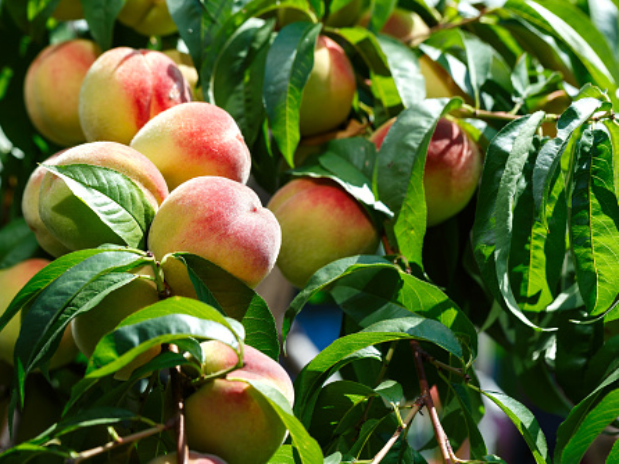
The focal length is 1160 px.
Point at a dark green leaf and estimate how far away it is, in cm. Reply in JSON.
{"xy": [289, 82], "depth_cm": 65.5}
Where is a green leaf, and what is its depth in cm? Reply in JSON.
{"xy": [408, 171], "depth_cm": 62.2}
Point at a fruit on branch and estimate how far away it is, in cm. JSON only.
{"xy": [70, 210], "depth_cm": 56.4}
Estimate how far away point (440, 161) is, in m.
0.657
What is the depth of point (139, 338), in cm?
48.0
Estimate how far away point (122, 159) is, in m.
0.570
